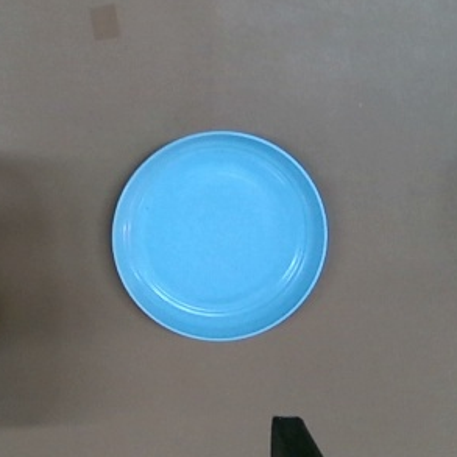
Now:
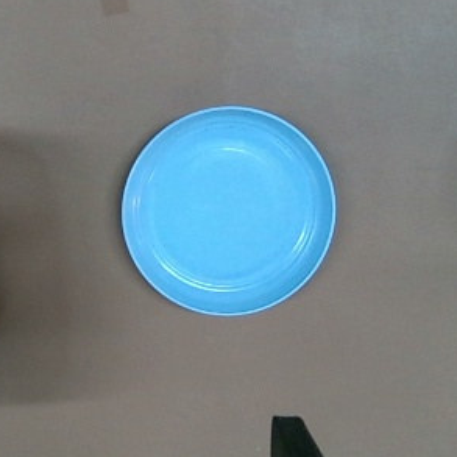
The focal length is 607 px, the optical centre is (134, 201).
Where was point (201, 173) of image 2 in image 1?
[192, 198]
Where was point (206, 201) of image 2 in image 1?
[197, 226]
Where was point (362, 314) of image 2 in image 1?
[355, 339]
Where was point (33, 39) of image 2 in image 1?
[24, 63]
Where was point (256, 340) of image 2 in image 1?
[248, 365]
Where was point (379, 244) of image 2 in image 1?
[372, 268]
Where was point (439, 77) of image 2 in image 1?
[431, 101]
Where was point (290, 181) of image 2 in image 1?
[282, 206]
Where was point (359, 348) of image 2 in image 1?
[352, 374]
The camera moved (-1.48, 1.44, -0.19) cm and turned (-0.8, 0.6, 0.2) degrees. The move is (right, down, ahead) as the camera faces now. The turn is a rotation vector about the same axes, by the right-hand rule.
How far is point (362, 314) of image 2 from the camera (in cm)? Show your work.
In image 1: (355, 339)
Lens distortion: small
Corrected for the turn = (355, 339) rotated by (0.8, -0.6, -0.2) degrees = (348, 329)
Parallax in y = 329 - 314 = 15 px
Pixels from centre = 329 - 201 = 128 px
Depth = (focal length · move down - pixels from centre · move ahead) / parallax = (607 · 1.44 - 128 · (-0.19)) / 15 = (874.08 - (-24.32)) / 15 = 898.4 / 15 = 59.9 cm
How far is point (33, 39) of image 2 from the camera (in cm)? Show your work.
In image 1: (24, 63)
Lens distortion: small
Corrected for the turn = (24, 63) rotated by (0.8, -0.6, -0.2) degrees = (17, 54)
Parallax in x = 17 - 33 = -16 px
Pixels from centre = 17 - 134 = -117 px
Depth = (focal length · move right - pixels from centre · move ahead) / parallax = (607 · (-1.48) - (-117) · (-0.19)) / (-16) = (-898.36 - 22.23) / (-16) = -920.59 / (-16) = 57.5 cm
